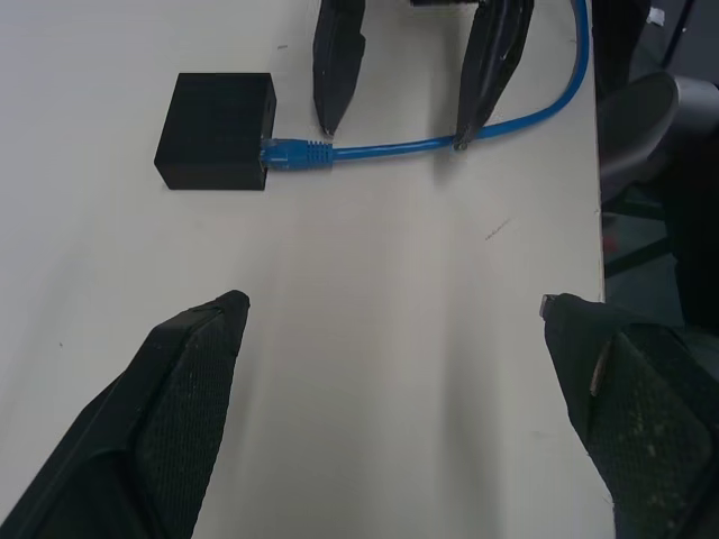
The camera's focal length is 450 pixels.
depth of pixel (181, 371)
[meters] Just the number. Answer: 0.070
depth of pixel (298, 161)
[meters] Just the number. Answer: 0.197
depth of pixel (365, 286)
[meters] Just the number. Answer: 0.184
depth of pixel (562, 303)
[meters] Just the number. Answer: 0.093
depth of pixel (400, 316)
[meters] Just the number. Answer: 0.181
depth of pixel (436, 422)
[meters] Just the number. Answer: 0.165
